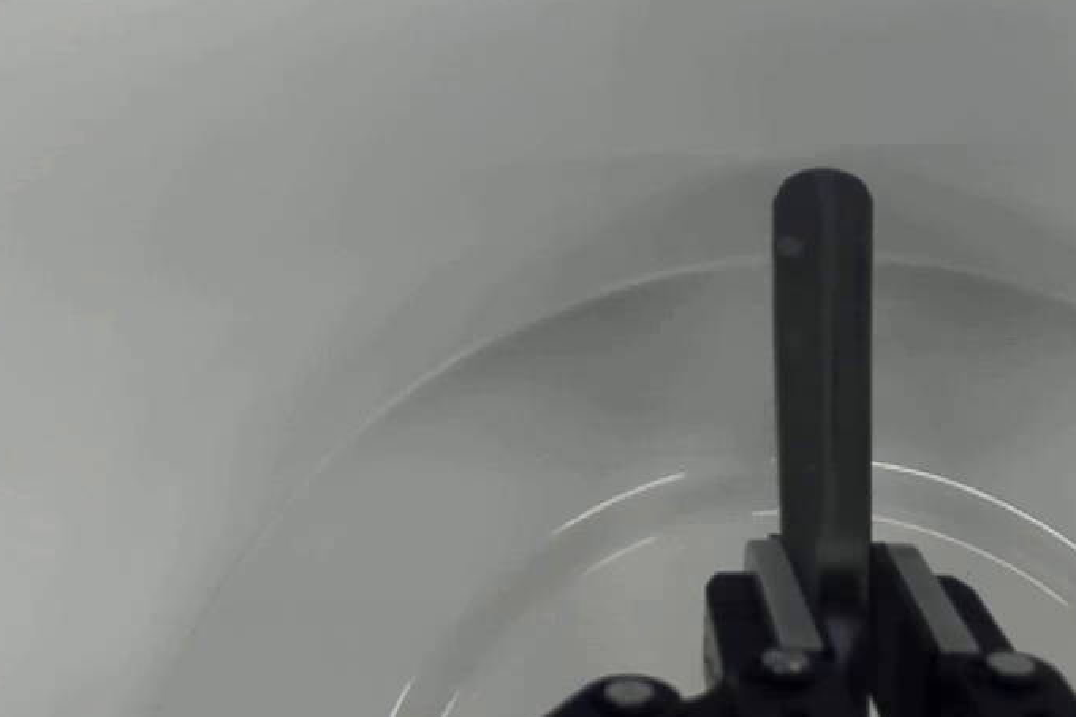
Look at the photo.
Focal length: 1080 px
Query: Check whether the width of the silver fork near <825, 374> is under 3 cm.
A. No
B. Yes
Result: B. Yes
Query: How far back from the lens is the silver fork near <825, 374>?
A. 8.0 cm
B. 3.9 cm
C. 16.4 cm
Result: C. 16.4 cm
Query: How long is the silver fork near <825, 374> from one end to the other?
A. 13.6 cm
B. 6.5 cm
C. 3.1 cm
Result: B. 6.5 cm
